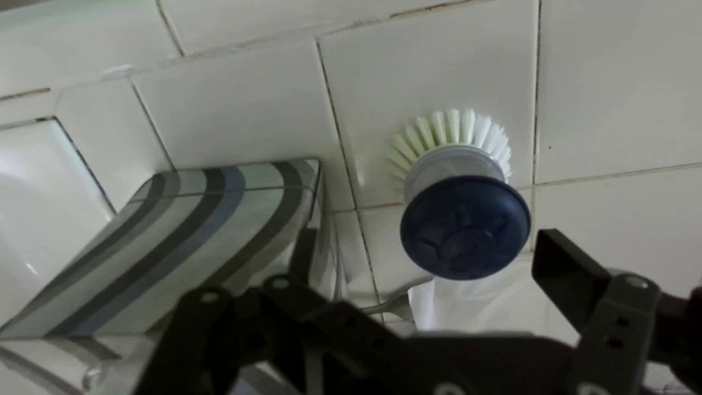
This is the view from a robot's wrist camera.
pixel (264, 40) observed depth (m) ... 0.212
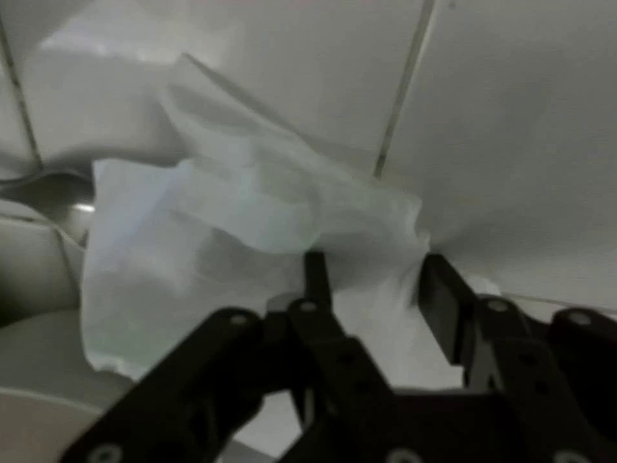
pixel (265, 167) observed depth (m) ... 0.139
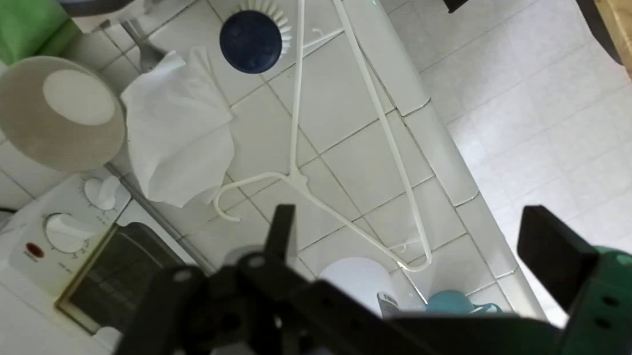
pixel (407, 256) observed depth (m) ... 0.606
